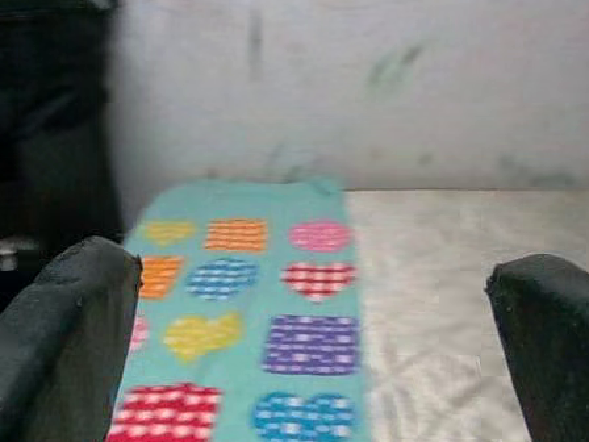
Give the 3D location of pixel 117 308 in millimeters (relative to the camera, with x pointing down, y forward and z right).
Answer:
(14, 83, -28)

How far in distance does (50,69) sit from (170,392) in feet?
1.982

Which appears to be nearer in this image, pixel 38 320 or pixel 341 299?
pixel 38 320

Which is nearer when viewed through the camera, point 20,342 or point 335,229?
point 20,342

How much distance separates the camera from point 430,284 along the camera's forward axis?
898mm

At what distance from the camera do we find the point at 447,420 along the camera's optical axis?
0.632 m

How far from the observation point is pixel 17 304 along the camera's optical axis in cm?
6.9

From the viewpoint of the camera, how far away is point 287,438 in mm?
609

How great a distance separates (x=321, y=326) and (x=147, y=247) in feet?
1.330

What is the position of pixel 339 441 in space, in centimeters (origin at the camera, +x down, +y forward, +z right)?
(25.1, 60.4, 5.2)

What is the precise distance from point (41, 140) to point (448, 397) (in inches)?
32.49

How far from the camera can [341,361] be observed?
28.75 inches

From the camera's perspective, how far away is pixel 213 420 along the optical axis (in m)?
0.637

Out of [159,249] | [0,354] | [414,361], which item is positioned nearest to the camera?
[0,354]

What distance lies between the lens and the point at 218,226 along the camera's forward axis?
1.095m

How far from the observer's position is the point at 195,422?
634mm

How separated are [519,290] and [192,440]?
23.34 inches

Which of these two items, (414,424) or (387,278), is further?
(387,278)

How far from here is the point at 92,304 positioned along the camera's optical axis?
0.071 m

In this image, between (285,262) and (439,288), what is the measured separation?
0.267 metres

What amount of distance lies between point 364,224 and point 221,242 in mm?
294

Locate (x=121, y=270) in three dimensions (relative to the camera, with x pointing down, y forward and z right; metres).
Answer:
(0.008, 0.084, -0.027)

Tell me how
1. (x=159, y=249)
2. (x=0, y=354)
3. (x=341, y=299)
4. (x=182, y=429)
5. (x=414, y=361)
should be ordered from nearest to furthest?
(x=0, y=354) → (x=182, y=429) → (x=414, y=361) → (x=341, y=299) → (x=159, y=249)
